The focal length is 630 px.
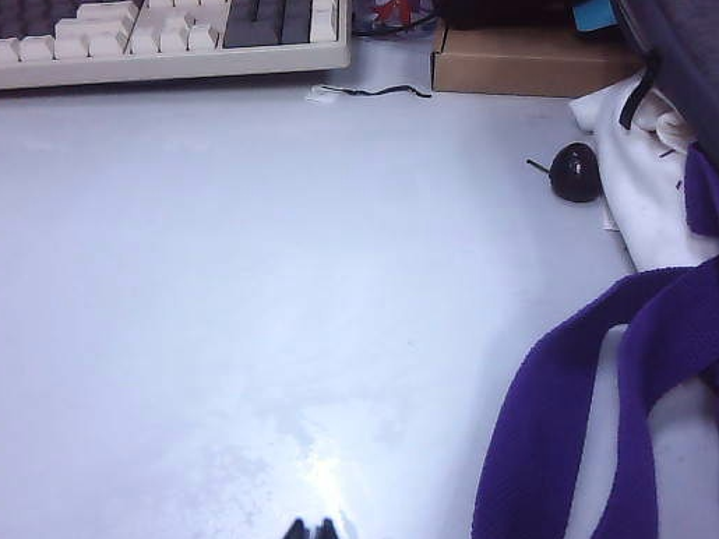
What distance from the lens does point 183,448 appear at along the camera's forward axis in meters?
0.248

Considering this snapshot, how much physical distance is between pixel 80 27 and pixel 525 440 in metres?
0.394

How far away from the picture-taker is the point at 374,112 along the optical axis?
42.8 centimetres

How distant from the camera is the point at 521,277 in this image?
30.7 cm

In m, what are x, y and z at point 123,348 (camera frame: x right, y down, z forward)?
(-0.105, 0.035, 0.286)

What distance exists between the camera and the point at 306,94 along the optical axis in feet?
1.475

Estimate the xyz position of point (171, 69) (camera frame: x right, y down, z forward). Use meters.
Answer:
(-0.125, -0.133, 0.430)

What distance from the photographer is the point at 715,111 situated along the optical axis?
0.243 meters

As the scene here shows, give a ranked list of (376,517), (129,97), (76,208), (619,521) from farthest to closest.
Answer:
(129,97) > (76,208) > (376,517) > (619,521)

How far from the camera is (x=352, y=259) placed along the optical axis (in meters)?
0.322

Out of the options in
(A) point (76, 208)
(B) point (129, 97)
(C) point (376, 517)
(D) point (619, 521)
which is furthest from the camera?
(B) point (129, 97)

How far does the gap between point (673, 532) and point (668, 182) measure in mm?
146

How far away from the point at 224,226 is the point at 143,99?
0.164 m

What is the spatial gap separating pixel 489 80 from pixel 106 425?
0.319 m

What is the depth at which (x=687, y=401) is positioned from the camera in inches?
9.94

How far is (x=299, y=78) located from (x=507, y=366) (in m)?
0.287

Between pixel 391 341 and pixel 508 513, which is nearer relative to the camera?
pixel 508 513

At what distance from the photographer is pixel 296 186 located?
370 mm

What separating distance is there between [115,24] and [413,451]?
14.02 inches

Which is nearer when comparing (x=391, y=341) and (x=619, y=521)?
(x=619, y=521)

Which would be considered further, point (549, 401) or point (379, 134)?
point (379, 134)

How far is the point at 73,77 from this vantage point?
1.424ft

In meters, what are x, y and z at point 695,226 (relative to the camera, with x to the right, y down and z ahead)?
(0.137, -0.017, 0.257)
